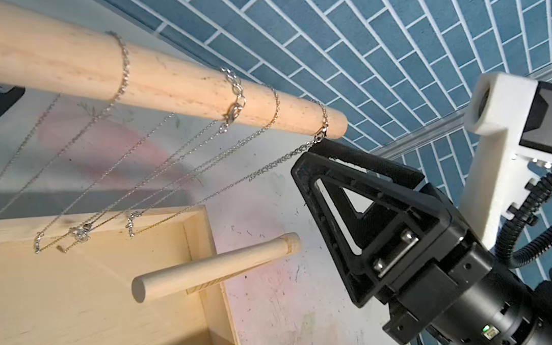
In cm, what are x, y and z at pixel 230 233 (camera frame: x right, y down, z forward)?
(-5.8, 7.7, 46.0)

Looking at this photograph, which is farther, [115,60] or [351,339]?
[351,339]

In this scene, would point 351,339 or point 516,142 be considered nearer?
point 516,142

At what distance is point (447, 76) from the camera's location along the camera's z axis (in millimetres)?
677

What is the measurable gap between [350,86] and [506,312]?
0.571 metres

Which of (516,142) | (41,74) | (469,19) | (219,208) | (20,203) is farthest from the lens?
(469,19)

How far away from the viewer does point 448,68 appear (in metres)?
0.657

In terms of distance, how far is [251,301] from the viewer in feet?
1.459

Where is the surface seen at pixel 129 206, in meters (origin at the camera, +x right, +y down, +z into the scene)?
(-0.148, 0.034, 0.367)

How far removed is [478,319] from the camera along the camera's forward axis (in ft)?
0.539

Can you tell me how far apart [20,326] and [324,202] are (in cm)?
24.3

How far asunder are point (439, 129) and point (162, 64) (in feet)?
2.739

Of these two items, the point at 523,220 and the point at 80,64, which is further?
the point at 523,220

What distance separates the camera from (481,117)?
0.167 metres

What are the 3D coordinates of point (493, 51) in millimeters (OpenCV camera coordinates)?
(419, -216, 626)

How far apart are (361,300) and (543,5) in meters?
0.627

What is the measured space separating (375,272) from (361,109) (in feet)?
2.019

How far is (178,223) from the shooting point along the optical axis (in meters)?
0.400

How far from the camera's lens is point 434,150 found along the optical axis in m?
0.831

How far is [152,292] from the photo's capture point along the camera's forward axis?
19.5 centimetres

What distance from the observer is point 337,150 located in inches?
7.90

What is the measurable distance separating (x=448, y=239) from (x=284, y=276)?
1.229 feet

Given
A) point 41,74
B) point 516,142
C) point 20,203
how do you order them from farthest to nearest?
1. point 20,203
2. point 516,142
3. point 41,74
